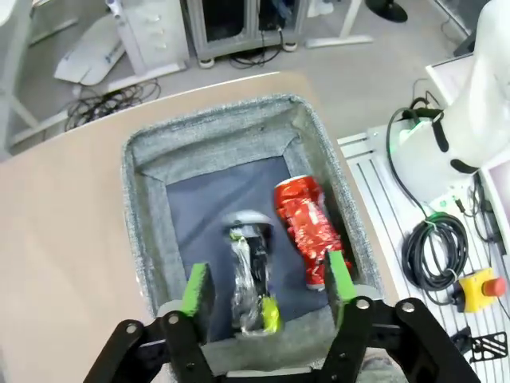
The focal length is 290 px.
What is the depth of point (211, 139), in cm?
34.7
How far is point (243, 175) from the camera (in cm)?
36.9
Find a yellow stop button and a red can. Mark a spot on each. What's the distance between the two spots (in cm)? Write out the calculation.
Yellow stop button: at (477, 290), depth ≈ 41.3 cm
Red can: at (307, 231), depth ≈ 30.7 cm
Difference across the image ≈ 39.4 cm
Depth difference = 41.3 - 30.7 = 10.6 cm
Total distance = sqrt(difference across the image^2 + depth difference^2) = sqrt(39.4^2 + 10.6^2) = 40.8 cm
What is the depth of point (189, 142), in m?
0.335
